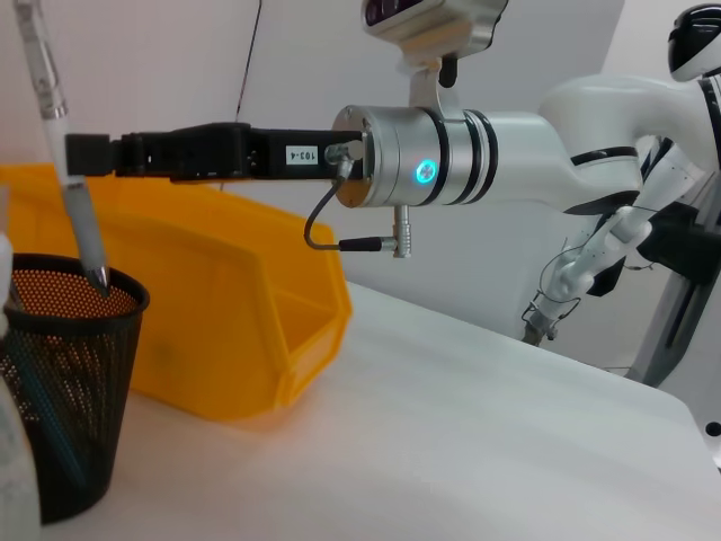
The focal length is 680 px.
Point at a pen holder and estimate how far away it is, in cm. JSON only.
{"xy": [69, 348], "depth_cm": 28.0}
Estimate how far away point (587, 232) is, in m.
1.97
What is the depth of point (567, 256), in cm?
192.4
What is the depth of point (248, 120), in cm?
85.9
